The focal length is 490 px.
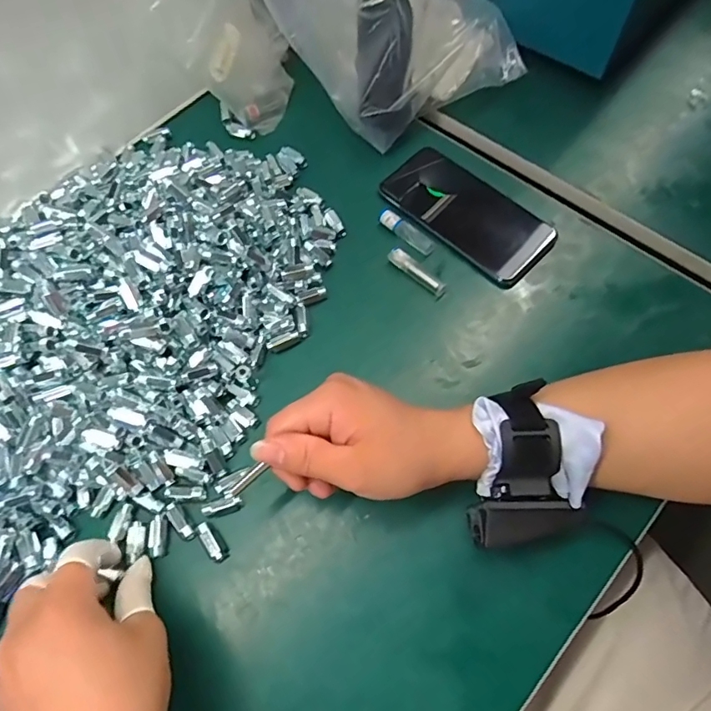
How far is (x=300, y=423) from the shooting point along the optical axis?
11.92 inches

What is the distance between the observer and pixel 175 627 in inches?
12.95

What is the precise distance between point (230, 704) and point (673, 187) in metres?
0.545

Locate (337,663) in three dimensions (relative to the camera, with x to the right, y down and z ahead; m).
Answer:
(-0.012, 0.198, 0.317)

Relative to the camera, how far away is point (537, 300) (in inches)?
16.32

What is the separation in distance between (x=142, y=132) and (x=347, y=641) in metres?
0.502

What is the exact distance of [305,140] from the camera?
1.636 feet

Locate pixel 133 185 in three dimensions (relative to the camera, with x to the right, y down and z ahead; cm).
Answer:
(-19.0, -14.6, 42.5)

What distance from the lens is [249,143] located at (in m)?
0.502

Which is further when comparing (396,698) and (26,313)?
(26,313)

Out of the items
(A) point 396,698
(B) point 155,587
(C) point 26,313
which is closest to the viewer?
(A) point 396,698

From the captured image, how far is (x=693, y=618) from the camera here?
1.384 ft

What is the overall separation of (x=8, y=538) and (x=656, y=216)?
0.583 m

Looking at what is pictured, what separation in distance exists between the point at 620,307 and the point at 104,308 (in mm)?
412

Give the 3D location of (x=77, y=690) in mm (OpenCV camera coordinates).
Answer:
(-138, 166, 245)

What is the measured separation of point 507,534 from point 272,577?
0.161 m

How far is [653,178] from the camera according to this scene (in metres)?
0.456

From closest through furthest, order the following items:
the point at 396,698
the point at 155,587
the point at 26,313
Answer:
the point at 396,698 < the point at 155,587 < the point at 26,313

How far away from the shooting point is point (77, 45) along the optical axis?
0.454m

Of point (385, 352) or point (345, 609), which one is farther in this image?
point (385, 352)

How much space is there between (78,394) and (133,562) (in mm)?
128

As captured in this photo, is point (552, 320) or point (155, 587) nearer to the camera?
point (155, 587)

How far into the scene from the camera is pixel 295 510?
35.6 centimetres
